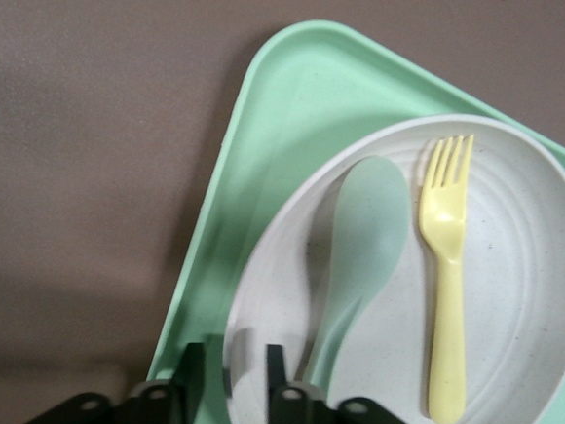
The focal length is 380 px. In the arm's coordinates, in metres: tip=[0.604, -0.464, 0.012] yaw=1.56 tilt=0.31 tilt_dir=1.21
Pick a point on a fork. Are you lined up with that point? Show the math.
Fork: at (446, 292)
Where the gripper would land: (234, 380)
Gap right in the image ≈ 0.101 m
Gap up in the image ≈ 0.032 m
Image right, in the arm's axes = (cos(yaw), sin(yaw)) = (cos(1.56), sin(1.56)) = (0.011, 1.000)
Image up, in the arm's axes = (-sin(yaw), cos(yaw)) = (-1.000, 0.011)
Move = gap right × image right + gap up × image up = 0.101 × (0.011, 1.000) + 0.032 × (-1.000, 0.011) = (-0.031, 0.101) m
New position = tip + move = (0.604, -0.464) + (-0.031, 0.101) = (0.573, -0.363) m
Length of the move = √((-0.031)² + 0.101²) = 0.106 m
Lined up (within 0.02 m)? 0.106 ≥ 0.02, so no
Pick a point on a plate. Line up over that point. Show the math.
Plate: at (519, 323)
Where the gripper would land: (234, 380)
Gap right in the image ≈ 0.156 m
Gap up in the image ≈ 0.006 m
Image right, in the arm's axes = (cos(yaw), sin(yaw)) = (cos(1.56), sin(1.56)) = (0.011, 1.000)
Image up, in the arm's axes = (-sin(yaw), cos(yaw)) = (-1.000, 0.011)
Move = gap right × image right + gap up × image up = 0.156 × (0.011, 1.000) + 0.006 × (-1.000, 0.011) = (-0.004, 0.156) m
New position = tip + move = (0.604, -0.464) + (-0.004, 0.156) = (0.600, -0.308) m
Length of the move = √((-0.004)² + 0.156²) = 0.156 m
Lined up before the move (within 0.02 m)? 0.156 ≥ 0.02, so no
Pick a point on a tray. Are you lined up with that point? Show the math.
Tray: at (284, 126)
Where the gripper would land: (234, 380)
Gap right in the image ≈ 0.026 m
Gap up in the image ≈ 0.108 m
Image right, in the arm's axes = (cos(yaw), sin(yaw)) = (cos(1.56), sin(1.56)) = (0.011, 1.000)
Image up, in the arm's axes = (-sin(yaw), cos(yaw)) = (-1.000, 0.011)
Move = gap right × image right + gap up × image up = 0.026 × (0.011, 1.000) + 0.108 × (-1.000, 0.011) = (-0.108, 0.027) m
New position = tip + move = (0.604, -0.464) + (-0.108, 0.027) = (0.496, -0.437) m
Length of the move = √((-0.108)² + 0.027²) = 0.111 m
Lined up (within 0.02 m)? 0.111 ≥ 0.02, so no
